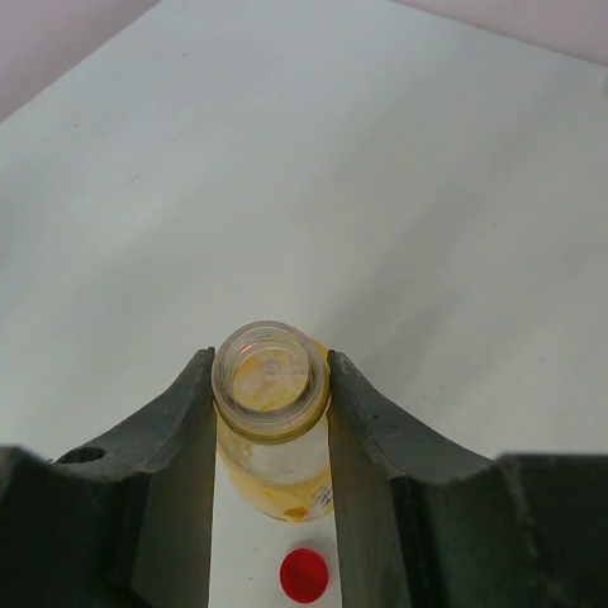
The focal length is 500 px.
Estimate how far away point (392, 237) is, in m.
0.45
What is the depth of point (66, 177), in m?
0.57
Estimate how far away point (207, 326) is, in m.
0.44
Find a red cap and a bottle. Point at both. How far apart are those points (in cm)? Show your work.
Red cap: at (303, 570), depth ≈ 32.8 cm
Bottle: at (269, 370), depth ≈ 13.9 cm
Gap across the image ≈ 15.9 cm
Depth gap = 32.8 - 13.9 = 18.9 cm
Distance = √(gap across the image² + depth gap²) = √(15.9² + 18.9²) = 24.7 cm
